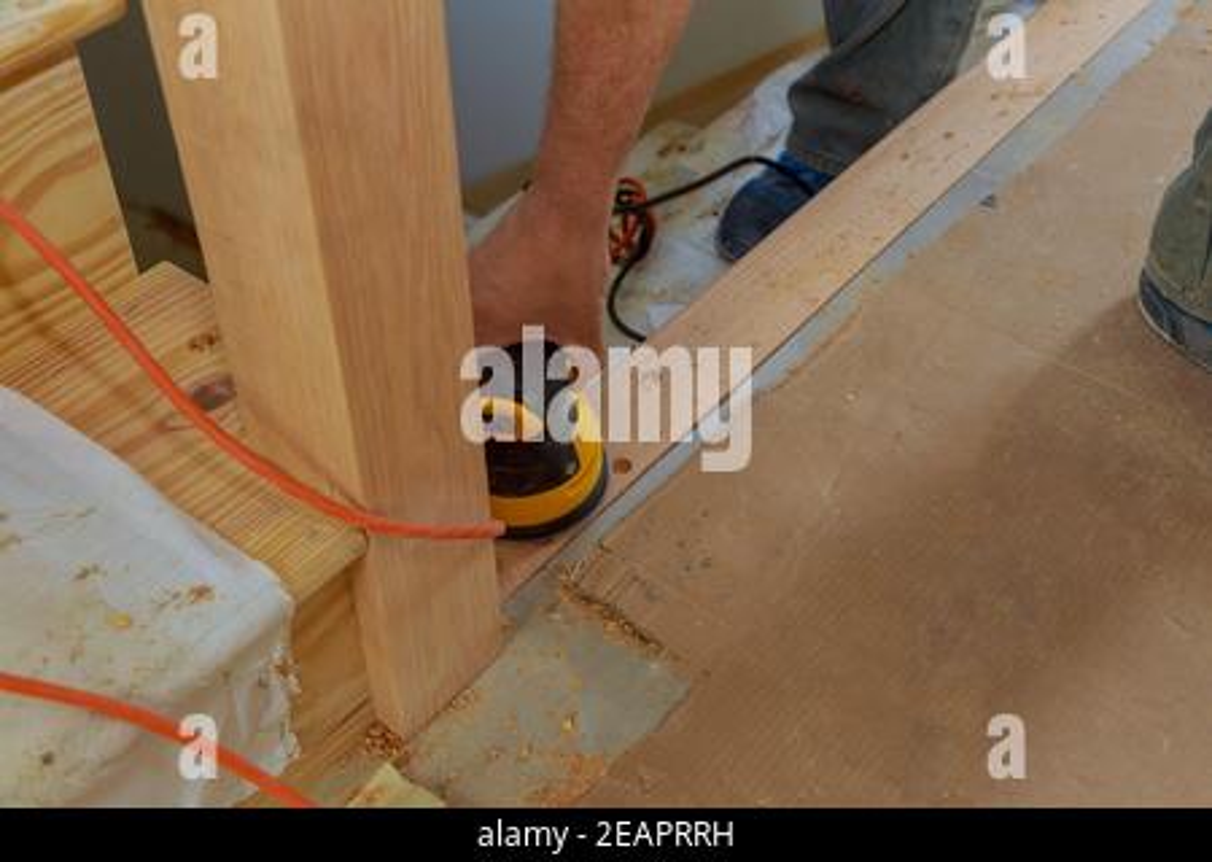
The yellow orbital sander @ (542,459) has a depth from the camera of 4.9 feet.
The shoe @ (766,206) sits 6.8 feet from the camera.
